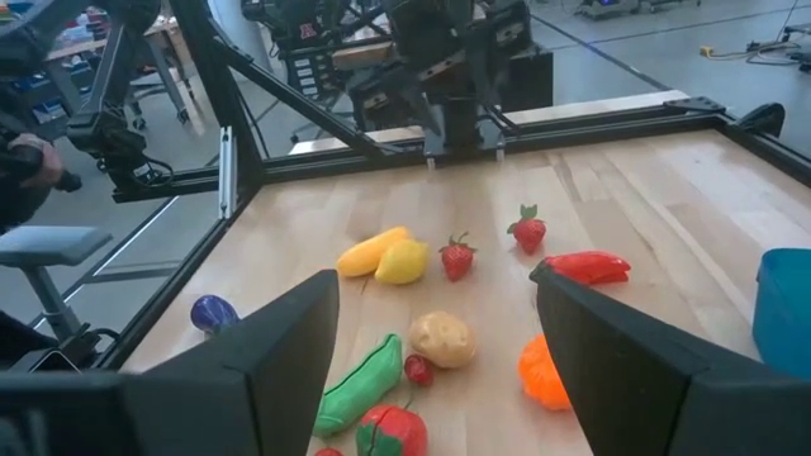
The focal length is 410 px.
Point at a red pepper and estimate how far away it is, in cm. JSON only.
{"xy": [592, 267], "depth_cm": 36.7}
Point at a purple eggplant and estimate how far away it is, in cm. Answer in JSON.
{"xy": [216, 316], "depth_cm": 39.0}
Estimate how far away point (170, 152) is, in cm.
322.2
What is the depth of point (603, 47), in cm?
429.3
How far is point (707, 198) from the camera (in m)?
0.458
